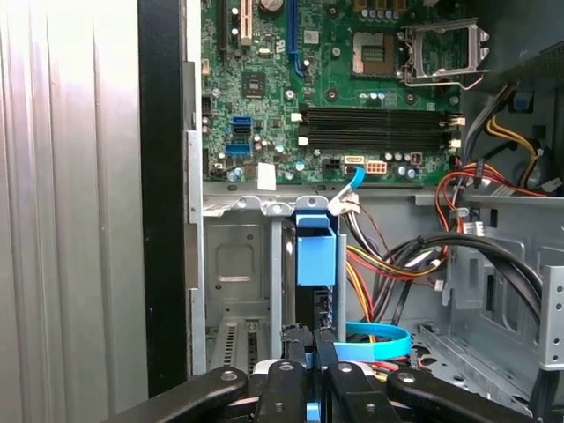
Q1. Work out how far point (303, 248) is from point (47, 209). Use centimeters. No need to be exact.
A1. 27 centimeters

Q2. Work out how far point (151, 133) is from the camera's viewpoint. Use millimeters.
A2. Maybe 159 millimeters.

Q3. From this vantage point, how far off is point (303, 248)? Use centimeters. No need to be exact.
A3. I'd estimate 19 centimeters.

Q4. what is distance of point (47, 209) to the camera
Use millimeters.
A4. Somewhere near 326 millimeters.

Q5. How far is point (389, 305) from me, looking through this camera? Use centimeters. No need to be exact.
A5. Its depth is about 36 centimeters.

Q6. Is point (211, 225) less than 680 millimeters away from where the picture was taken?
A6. yes

